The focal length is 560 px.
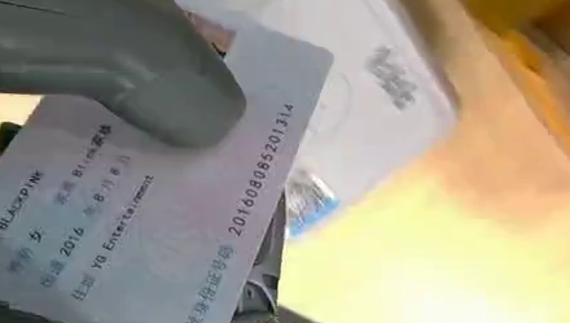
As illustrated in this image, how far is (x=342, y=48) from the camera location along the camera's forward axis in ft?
0.576

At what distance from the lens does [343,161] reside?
205mm

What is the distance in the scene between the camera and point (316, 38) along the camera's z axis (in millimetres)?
171

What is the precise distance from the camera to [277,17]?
165mm
